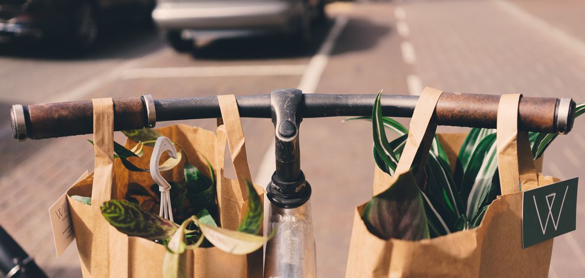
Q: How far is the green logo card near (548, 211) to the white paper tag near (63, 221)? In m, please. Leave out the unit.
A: 0.500
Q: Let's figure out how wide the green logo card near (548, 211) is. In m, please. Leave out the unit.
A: 0.063
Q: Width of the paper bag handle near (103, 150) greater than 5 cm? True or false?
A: False
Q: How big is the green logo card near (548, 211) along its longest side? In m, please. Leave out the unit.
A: 0.090
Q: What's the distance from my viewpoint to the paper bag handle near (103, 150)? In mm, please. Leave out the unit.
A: 719
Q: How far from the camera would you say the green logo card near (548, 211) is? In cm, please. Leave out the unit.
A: 72.0
